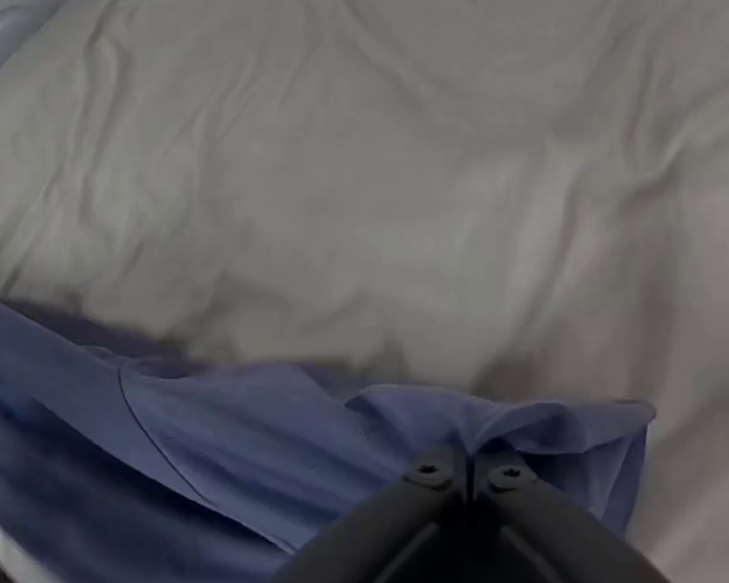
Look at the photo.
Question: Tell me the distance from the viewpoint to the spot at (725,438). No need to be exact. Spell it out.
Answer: twenty centimetres

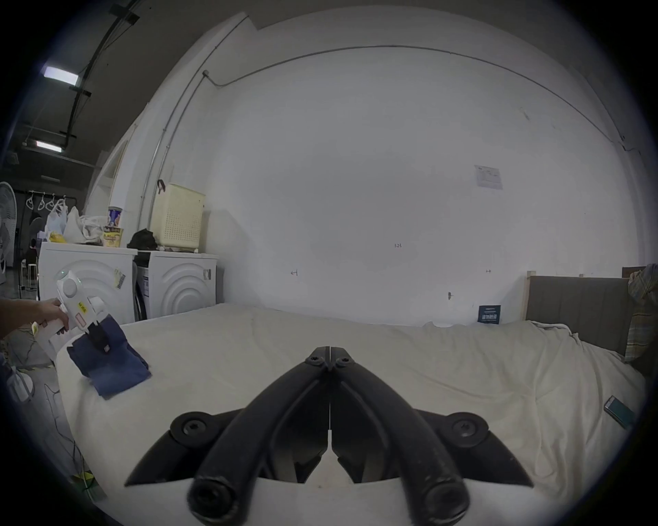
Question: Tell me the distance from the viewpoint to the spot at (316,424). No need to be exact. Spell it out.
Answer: seven centimetres

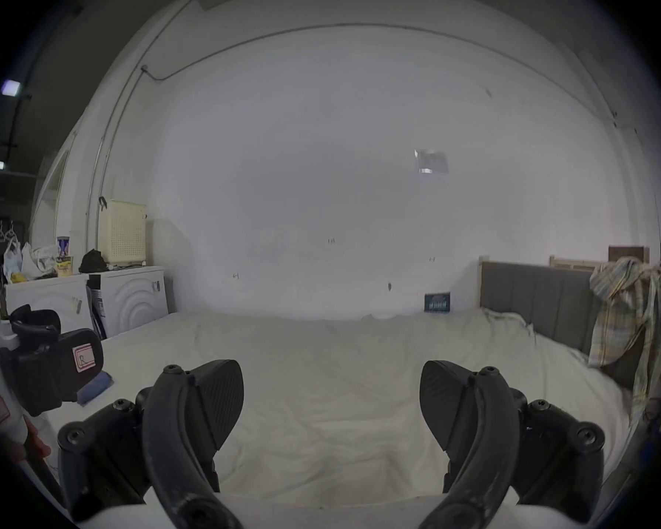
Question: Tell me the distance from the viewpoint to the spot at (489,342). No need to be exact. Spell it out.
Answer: sixty centimetres

